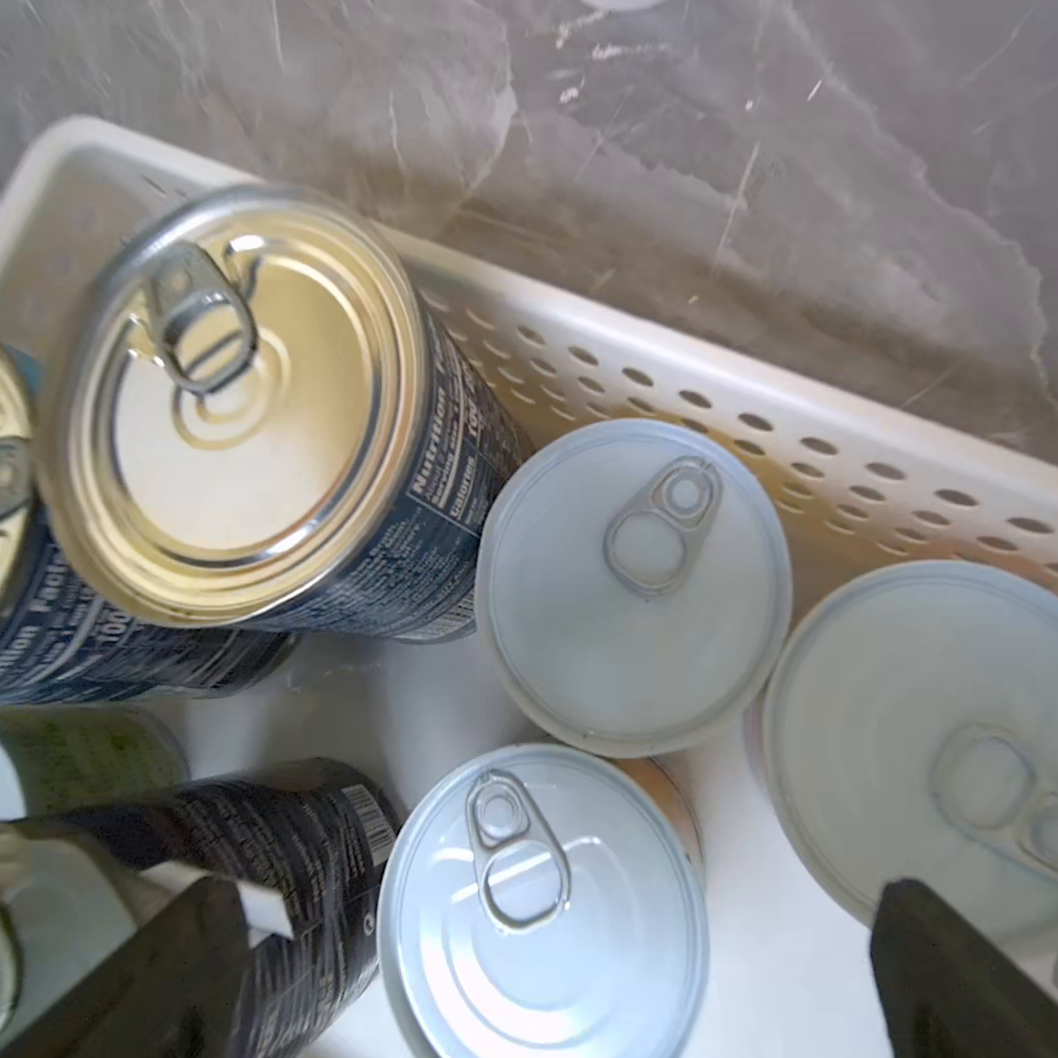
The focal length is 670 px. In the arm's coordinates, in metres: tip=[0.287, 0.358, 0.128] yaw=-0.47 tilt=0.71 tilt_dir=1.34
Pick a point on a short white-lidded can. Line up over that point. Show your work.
Short white-lidded can: at (541, 924)
Spot straight below the gripper: (602, 834)
Offset right in the image ≈ -0.014 m
Offset up in the image ≈ -0.018 m
Image right, in the arm's axes = (cos(yaw), sin(yaw)) = (cos(-0.47), sin(-0.47)) = (0.892, -0.453)
Image up, in the arm's axes = (-sin(yaw), cos(yaw)) = (0.453, 0.892)
Move = offset right × image right + offset up × image up = -0.014 × (0.892, -0.453) + (-0.018) × (0.453, 0.892) = (-0.021, -0.010) m
New position = tip + move = (0.287, 0.358) + (-0.021, -0.010) = (0.266, 0.348) m
Distance to move = √((-0.021)² + (-0.010)²) = 0.023 m
Lined up before moving (within 0.02 m)? 0.023 ≥ 0.02, so no
